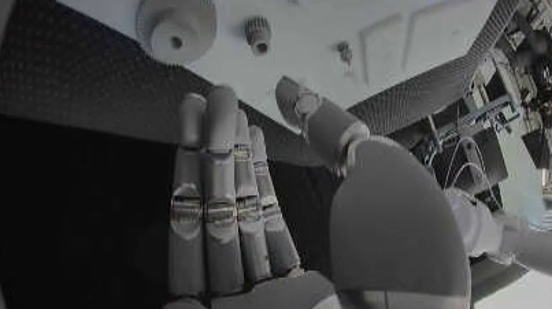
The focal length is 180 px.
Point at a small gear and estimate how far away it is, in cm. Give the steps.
Pixel: (260, 32)
Opposite edges: (258, 17), (258, 55)
Apparent size = 55 − 17 = 38 px
Physical size ≈ 2.8 cm
Distance = focal length × physical size / apparent size = 180 × 2.8 / 38 = 13.3 cm
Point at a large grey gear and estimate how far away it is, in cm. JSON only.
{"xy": [177, 19], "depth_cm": 8.5}
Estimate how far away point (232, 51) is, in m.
0.15
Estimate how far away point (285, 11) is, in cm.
13.5
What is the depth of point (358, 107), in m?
0.37
